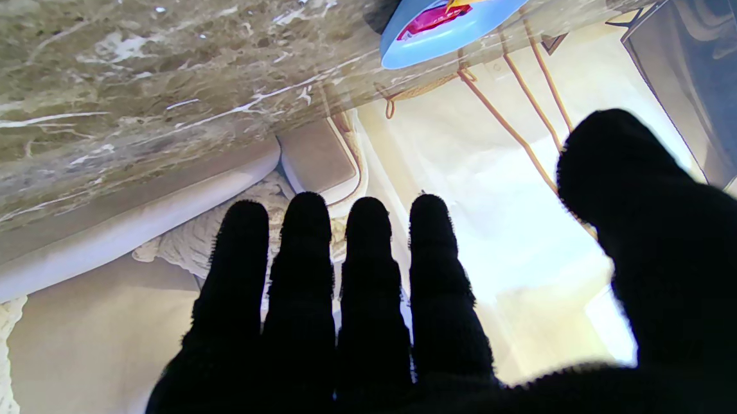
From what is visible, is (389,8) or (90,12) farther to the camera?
(389,8)

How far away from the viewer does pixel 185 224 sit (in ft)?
1.627

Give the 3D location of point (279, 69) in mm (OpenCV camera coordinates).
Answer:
(-73, -113, 283)

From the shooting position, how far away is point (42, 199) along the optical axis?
0.347 metres

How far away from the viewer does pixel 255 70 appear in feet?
0.870

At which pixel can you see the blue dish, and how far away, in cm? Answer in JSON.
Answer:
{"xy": [464, 11], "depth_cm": 29.8}

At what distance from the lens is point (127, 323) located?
458mm

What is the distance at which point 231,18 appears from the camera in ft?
0.619

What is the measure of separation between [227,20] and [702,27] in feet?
3.463

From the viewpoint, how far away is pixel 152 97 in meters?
0.240

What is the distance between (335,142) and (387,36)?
27.1 cm

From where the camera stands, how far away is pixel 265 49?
239 mm

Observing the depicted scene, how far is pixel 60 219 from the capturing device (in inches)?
16.48

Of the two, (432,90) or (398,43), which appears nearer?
(398,43)

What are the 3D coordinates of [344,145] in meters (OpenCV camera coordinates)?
(-0.037, -0.096, 0.539)

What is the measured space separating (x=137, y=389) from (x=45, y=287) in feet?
0.596

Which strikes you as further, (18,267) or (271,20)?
(18,267)

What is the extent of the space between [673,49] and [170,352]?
1.114 m
